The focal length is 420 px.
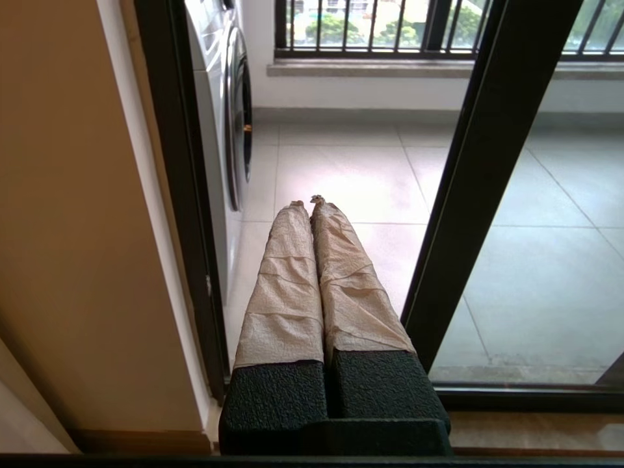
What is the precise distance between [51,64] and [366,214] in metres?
1.36

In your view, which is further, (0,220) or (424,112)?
(424,112)

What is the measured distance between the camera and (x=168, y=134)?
55.2 cm

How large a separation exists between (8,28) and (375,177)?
1571 mm

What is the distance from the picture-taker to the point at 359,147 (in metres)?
2.02

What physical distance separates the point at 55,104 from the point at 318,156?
62.16 inches

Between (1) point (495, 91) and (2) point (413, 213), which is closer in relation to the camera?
(1) point (495, 91)

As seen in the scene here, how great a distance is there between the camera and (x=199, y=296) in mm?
770

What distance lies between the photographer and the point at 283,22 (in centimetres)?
218.0

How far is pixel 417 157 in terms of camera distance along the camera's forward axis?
1.98 meters

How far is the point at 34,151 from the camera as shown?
0.47 m

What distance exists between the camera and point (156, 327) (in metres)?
0.68

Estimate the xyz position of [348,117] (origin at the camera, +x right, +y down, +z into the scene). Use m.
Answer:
(0.185, -0.617, 2.269)

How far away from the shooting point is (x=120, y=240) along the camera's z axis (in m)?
0.56

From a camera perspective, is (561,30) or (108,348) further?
(108,348)

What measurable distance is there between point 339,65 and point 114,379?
1858 mm

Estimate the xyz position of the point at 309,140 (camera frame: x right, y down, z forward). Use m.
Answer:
(-0.016, -0.449, 2.054)
